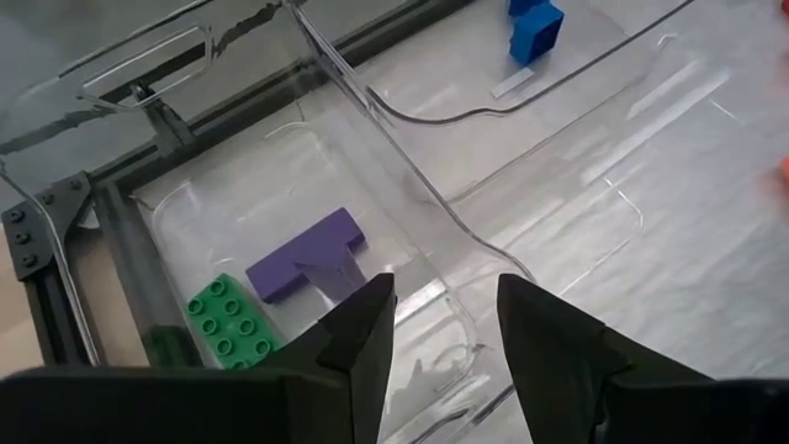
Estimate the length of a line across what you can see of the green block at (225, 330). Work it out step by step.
Physical size ≈ 3.4 cm
Edge pixels: (208, 344), (255, 306)
Apparent size = √((255 − 208)² + (344 − 306)²) = 60 px
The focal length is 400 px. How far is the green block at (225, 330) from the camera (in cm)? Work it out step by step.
Distance from the camera = focal length × physical size ÷ apparent size = 400 × 3.4 ÷ 60 = 22.7 cm
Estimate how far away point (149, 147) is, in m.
0.299
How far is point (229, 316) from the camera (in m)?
0.238
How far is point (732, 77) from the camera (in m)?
0.305
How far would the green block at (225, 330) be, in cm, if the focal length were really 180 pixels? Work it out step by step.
Distance from the camera = focal length × physical size ÷ apparent size = 180 × 3.4 ÷ 60 = 10.2 cm
